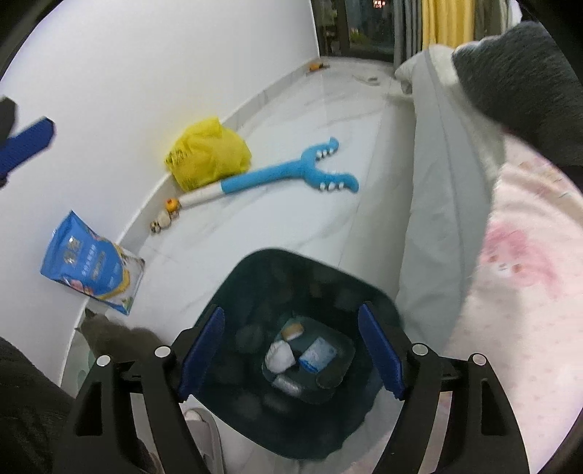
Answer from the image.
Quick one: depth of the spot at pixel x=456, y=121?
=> Maybe 207 millimetres.
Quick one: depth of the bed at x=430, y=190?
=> Maybe 255 millimetres.
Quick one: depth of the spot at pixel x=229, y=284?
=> Maybe 282 millimetres.
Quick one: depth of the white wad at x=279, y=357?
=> Maybe 427 millimetres.
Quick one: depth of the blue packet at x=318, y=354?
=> Maybe 437 millimetres.
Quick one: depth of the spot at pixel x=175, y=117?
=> Maybe 697 millimetres.
